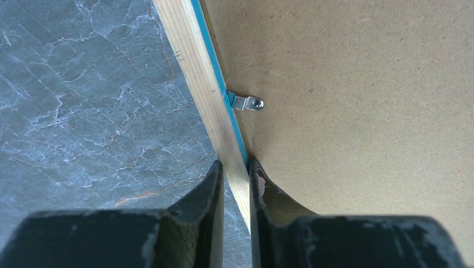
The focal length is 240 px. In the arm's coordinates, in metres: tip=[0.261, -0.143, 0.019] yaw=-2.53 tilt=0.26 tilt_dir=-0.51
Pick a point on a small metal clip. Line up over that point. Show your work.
Small metal clip: at (251, 103)
Where the gripper would land: (238, 159)
Error right in the picture ≈ 0.007 m
Error up in the picture ≈ 0.040 m
Picture right, in the arm's axes = (cos(yaw), sin(yaw)) = (cos(-2.53), sin(-2.53)) = (-0.819, -0.574)
Picture up, in the arm's axes = (-sin(yaw), cos(yaw)) = (0.574, -0.819)
Move = error right * picture right + error up * picture up = 0.007 * (-0.819, -0.574) + 0.040 * (0.574, -0.819) = (0.017, -0.037) m
New position = tip + move = (0.261, -0.143) + (0.017, -0.037) = (0.278, -0.180) m
Distance to move = sqrt(0.017^2 + (-0.037)^2) = 0.041 m
Lined up already (within 0.02 m)? 0.041 >= 0.02, so no
